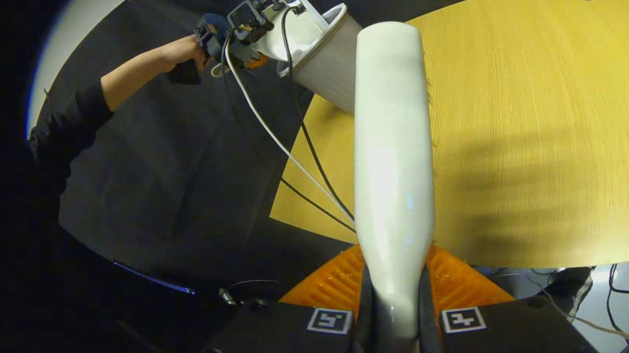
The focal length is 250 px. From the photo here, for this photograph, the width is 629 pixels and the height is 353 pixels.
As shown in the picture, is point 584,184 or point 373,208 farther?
point 584,184

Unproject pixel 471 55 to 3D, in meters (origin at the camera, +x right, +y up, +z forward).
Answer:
(0.288, 0.264, 0.347)

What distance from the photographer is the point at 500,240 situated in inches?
9.52

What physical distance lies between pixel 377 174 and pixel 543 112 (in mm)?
331

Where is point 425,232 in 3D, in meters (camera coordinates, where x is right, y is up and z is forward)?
(0.045, -0.028, 0.095)

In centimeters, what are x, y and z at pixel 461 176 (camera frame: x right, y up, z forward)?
(21.4, -0.5, 31.8)

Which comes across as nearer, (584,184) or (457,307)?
(457,307)

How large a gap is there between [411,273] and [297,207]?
577mm

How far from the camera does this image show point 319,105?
28.38 inches

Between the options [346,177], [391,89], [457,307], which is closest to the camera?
[457,307]

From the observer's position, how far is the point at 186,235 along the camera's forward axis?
2.911 ft

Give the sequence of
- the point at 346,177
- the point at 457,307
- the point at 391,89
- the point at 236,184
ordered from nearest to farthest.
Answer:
the point at 457,307 → the point at 391,89 → the point at 346,177 → the point at 236,184

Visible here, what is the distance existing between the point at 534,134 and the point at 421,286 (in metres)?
0.313

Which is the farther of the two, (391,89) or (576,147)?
(576,147)

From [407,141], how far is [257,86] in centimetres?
87.4

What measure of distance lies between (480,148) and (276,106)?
0.745 metres

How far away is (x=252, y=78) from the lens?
0.839 m

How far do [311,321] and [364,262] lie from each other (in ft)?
0.175

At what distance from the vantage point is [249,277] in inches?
40.93

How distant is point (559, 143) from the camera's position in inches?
7.86

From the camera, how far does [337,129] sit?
594 millimetres

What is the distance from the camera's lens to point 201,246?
0.919 meters

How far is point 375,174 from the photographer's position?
99mm
